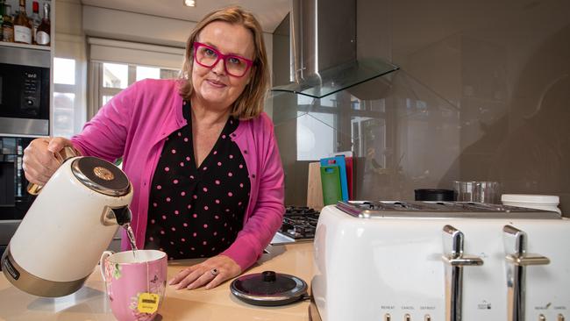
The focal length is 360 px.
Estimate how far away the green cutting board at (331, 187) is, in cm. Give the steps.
Edges: (329, 165), (332, 204)
True size ≈ 21.2 cm
Size in the image = √((332 - 329)² + (204 - 165)²) = 39 px
Depth = focal length × true size / size in the image = 360 × 21.2 / 39 = 195.7 cm
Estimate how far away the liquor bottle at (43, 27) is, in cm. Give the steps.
Edges: (45, 3), (44, 45)
True size ≈ 26.2 cm
Size in the image = √((45 - 44)² + (45 - 3)²) = 42 px
Depth = focal length × true size / size in the image = 360 × 26.2 / 42 = 224.6 cm
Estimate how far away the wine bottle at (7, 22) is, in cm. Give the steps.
Edges: (5, 2), (5, 41)
True size ≈ 23.7 cm
Size in the image = 41 - 2 = 39 px
Depth = focal length × true size / size in the image = 360 × 23.7 / 39 = 218.8 cm
